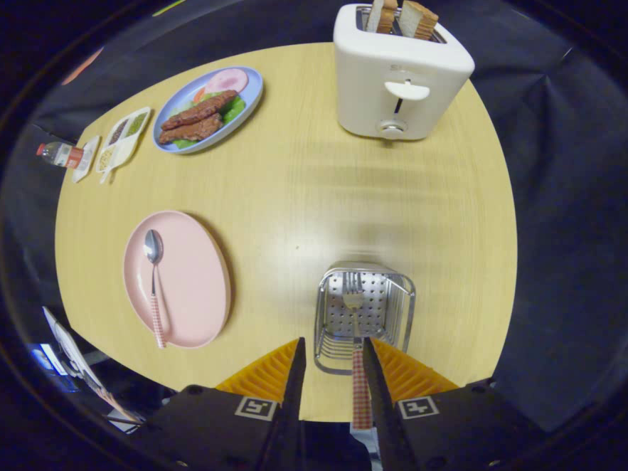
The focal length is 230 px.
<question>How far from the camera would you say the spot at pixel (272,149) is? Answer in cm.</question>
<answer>29.0 centimetres</answer>
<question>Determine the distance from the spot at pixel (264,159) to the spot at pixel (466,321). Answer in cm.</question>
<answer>37.2 centimetres</answer>
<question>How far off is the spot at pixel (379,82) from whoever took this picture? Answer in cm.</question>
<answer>14.9 centimetres</answer>
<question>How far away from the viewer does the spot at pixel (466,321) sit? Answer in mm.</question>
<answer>237 millimetres</answer>
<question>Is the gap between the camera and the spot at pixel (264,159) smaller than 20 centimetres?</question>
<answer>no</answer>
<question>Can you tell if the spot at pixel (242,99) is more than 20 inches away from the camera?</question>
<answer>no</answer>
